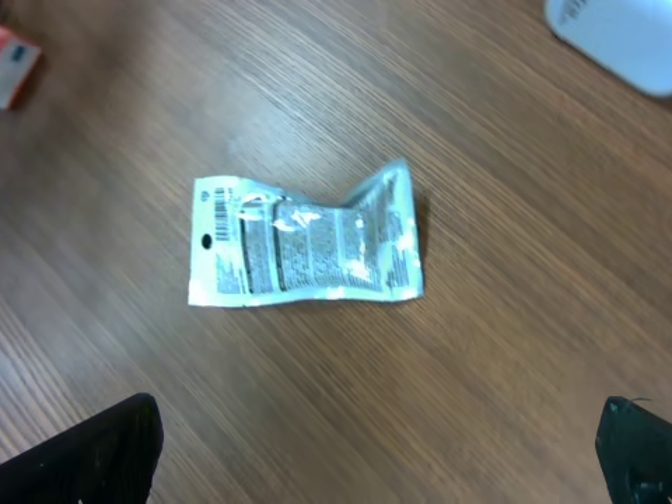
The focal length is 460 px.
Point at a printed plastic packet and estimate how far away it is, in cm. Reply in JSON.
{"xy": [286, 249], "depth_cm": 25.8}
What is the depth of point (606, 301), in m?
0.244
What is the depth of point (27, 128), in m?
0.324
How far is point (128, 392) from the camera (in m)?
0.282
